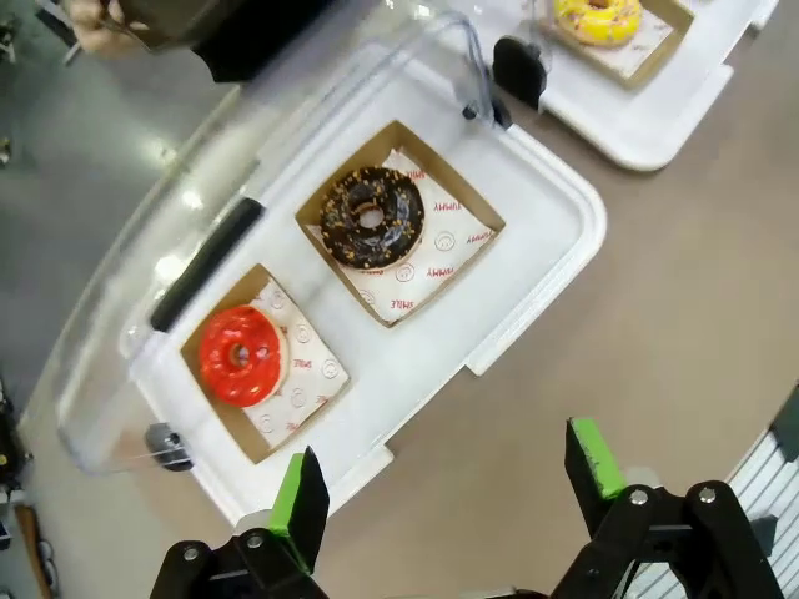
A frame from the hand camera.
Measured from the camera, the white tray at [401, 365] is 38.3 centimeters away.
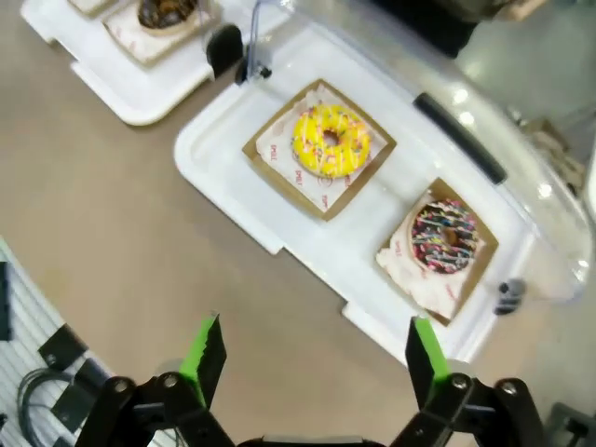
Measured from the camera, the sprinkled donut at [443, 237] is 38.5 centimeters away.
